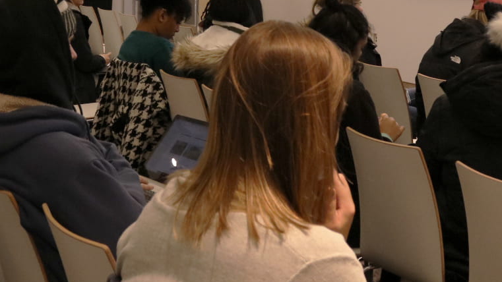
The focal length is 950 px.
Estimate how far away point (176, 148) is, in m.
2.711
